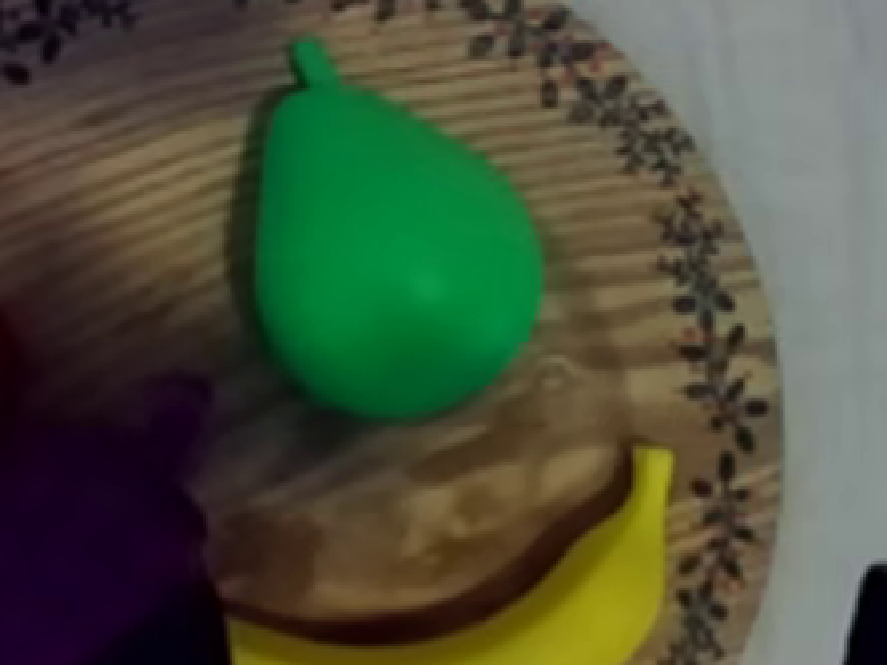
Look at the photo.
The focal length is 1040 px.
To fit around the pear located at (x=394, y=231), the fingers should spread 7.5 cm.
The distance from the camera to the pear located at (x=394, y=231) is 23.1 cm.
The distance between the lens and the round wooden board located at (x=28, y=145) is 24.3 cm.
